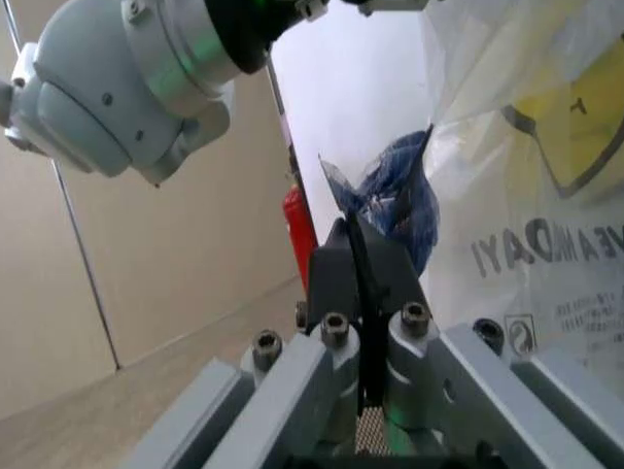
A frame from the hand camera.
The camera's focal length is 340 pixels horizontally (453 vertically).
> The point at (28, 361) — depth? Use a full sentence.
In camera coordinates, the point at (28, 361) has a depth of 194.6 cm.
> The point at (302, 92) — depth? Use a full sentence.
In camera coordinates, the point at (302, 92) has a depth of 80.0 cm.
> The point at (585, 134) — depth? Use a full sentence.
In camera coordinates, the point at (585, 134) has a depth of 23.2 cm.
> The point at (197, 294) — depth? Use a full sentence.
In camera coordinates, the point at (197, 294) has a depth of 218.5 cm.
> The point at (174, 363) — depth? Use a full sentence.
In camera coordinates, the point at (174, 363) has a depth of 174.1 cm.
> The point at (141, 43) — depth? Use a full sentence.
In camera coordinates, the point at (141, 43) has a depth of 20.4 cm.
